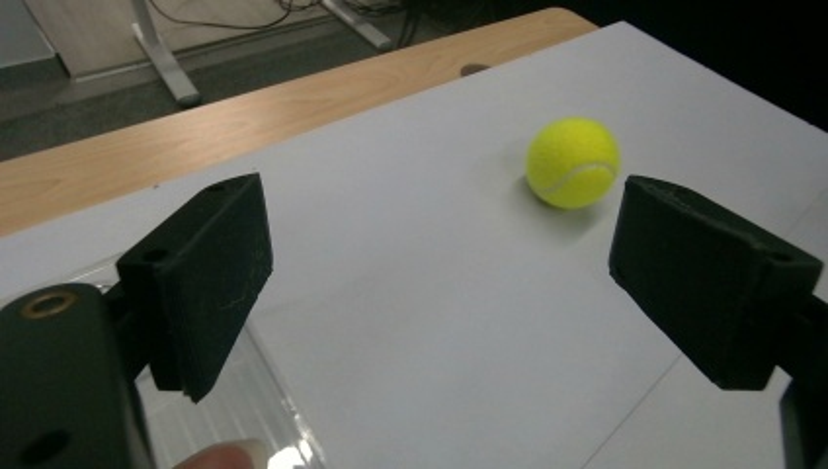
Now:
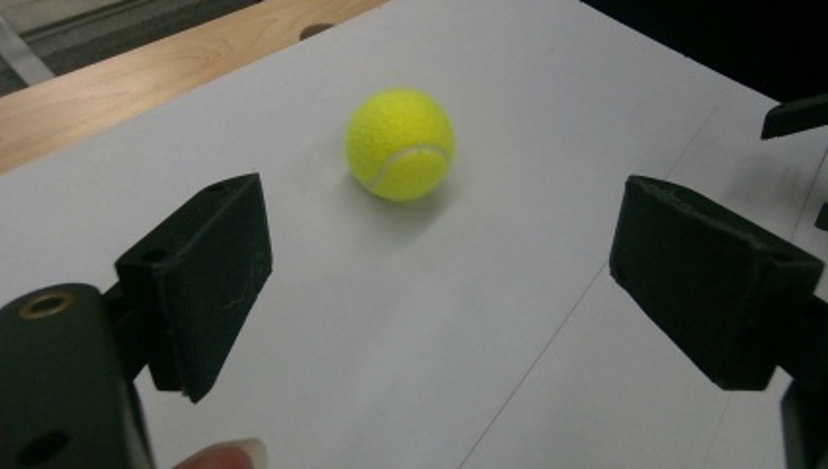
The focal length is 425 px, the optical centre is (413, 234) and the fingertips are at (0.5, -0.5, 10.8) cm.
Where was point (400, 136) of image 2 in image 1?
[586, 153]
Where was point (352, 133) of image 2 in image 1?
[539, 147]
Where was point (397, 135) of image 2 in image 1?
[583, 152]
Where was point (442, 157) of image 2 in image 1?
[611, 174]
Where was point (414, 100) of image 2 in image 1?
[595, 127]
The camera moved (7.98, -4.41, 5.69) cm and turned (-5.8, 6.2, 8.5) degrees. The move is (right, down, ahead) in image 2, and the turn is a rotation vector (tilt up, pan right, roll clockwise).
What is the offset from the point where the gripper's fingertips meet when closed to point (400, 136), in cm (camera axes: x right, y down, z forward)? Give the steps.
Match in image 1: (586, 153)
Lens distortion: small
Corrected for the turn = (586, 153) rotated by (5.8, -6.2, -8.5) degrees = (522, 90)
Parallax in x = 522 − 400 = 122 px
Pixels from centre = 522 − 413 = 109 px
Depth = (focal length × move right − pixels from centre × move ahead) / parallax = (425 × 7.98 − 109 × 5.69) / 122 = (3391.5 − 620.21) / 122 = 2771.29 / 122 = 22.7 cm
Right of the camera = (x − centre x) × depth / focal length = (400 − 413) × 22.7 / 425 = -0.7 cm
Down from the camera = (y − centre y) × depth / focal length = (136 − 234) × 22.7 / 425 = -5.2 cm
Offset = (right, down, depth) − fingertips = (-0.7, -5.2, 22.7) − (0.5, -0.5, 10.8) = (-1.2, -4.7, 11.9) cm
Is that point where the fingertips would close? no
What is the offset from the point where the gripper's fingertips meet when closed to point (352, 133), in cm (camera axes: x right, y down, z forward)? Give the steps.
Match in image 1: (539, 147)
Lens distortion: small
Corrected for the turn = (539, 147) rotated by (5.8, -6.2, -8.5) degrees = (476, 89)
Parallax in x = 476 − 352 = 124 px
Pixels from centre = 476 − 413 = 63 px
Depth = (focal length × move right − pixels from centre × move ahead) / parallax = (425 × 7.98 − 63 × 5.69) / 124 = (3391.5 − 358.47) / 124 = 3033.03 / 124 = 24.5 cm
Right of the camera = (x − centre x) × depth / focal length = (352 − 413) × 24.5 / 425 = -3.5 cm
Down from the camera = (y − centre y) × depth / focal length = (133 − 234) × 24.5 / 425 = -5.8 cm
Offset = (right, down, depth) − fingertips = (-3.5, -5.8, 24.5) − (0.5, -0.5, 10.8) = (-4.0, -5.3, 13.7) cm
Is that point where the fingertips would close? no
